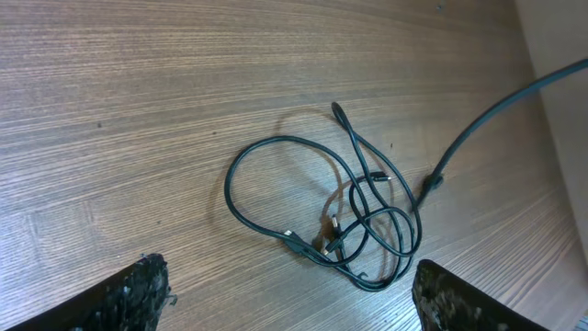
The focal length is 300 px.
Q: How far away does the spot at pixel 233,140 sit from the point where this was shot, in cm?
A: 31.2
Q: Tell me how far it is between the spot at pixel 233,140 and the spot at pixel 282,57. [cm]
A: 12.3
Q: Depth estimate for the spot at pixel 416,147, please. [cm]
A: 45.5
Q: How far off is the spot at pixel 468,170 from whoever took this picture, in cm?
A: 51.5
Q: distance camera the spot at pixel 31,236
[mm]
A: 222
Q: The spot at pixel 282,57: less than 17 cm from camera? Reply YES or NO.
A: NO.
